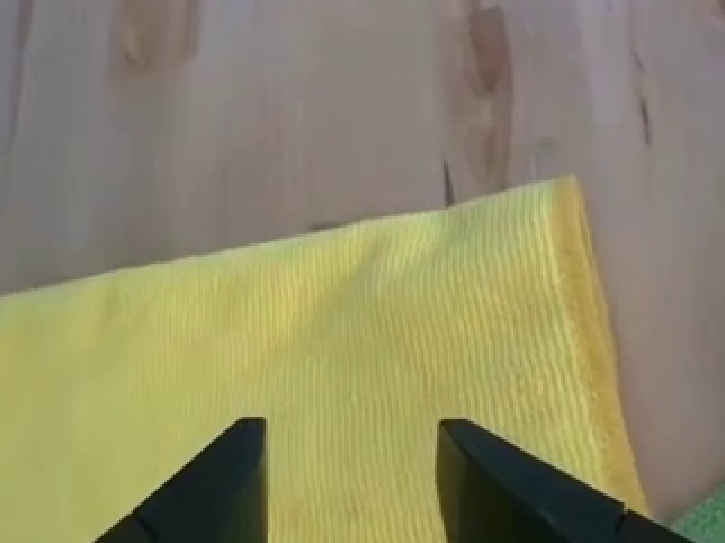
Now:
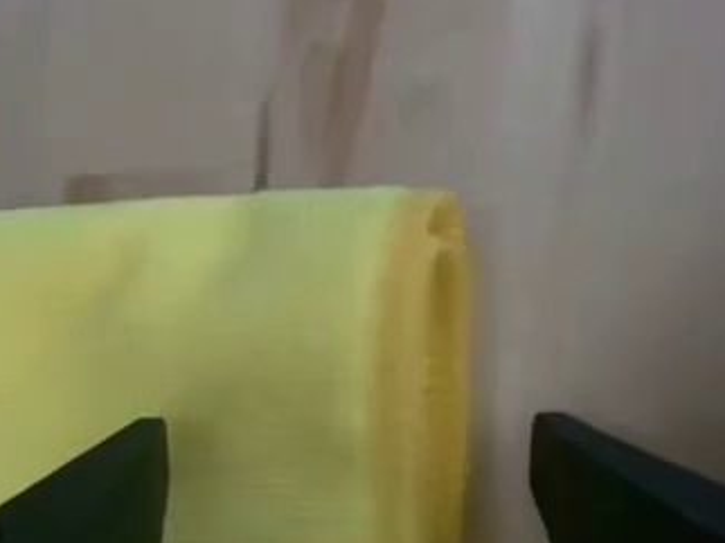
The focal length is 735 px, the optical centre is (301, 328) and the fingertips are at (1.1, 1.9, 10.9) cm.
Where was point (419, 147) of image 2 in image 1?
[550, 173]
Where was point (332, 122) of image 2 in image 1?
[490, 169]
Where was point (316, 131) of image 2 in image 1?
[481, 175]
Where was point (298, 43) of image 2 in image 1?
[459, 129]
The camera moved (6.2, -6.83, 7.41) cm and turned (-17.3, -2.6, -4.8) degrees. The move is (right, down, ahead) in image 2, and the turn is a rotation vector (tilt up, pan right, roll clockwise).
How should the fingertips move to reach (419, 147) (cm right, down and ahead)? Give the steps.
Match in image 1: (550, 173)
Lens distortion: small
Corrected for the turn = (550, 173) rotated by (17.3, 2.6, 4.8) degrees = (644, -61)
Disparity in x = 644 - 419 = 225 px
Pixels from centre = 644 - 301 = 343 px
Depth = (focal length * move right - pixels from centre * move ahead) / disparity = (735 * 6.2 - 343 * 7.41) / 225 = (4557 - 2541.63) / 225 = 2015.37 / 225 = 9.0 cm
Right of the camera = (x - centre x) * depth / focal length = (419 - 301) * 9.0 / 735 = 1.4 cm
Down from the camera = (y - centre y) * depth / focal length = (147 - 328) * 9.0 / 735 = -2.2 cm
Offset = (right, down, depth) - fingertips = (1.4, -2.2, 9.0) - (1.1, 1.9, 10.9) = (0.3, -4.1, -1.9) cm
If I closed now, would that point be between the fingertips? no
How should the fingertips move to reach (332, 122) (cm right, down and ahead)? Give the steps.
Match in image 1: (490, 169)
Lens distortion: small
Corrected for the turn = (490, 169) rotated by (17.3, 2.6, 4.8) degrees = (576, -71)
Disparity in x = 576 - 332 = 244 px
Pixels from centre = 576 - 301 = 275 px
Depth = (focal length * move right - pixels from centre * move ahead) / disparity = (735 * 6.2 - 275 * 7.41) / 244 = (4557 - 2037.75) / 244 = 2519.25 / 244 = 10.3 cm
Right of the camera = (x - centre x) * depth / focal length = (332 - 301) * 10.3 / 735 = 0.4 cm
Down from the camera = (y - centre y) * depth / focal length = (122 - 328) * 10.3 / 735 = -2.9 cm
Offset = (right, down, depth) - fingertips = (0.4, -2.9, 10.3) - (1.1, 1.9, 10.9) = (-0.7, -4.8, -0.6) cm
If I closed now, would that point be between the fingertips? no
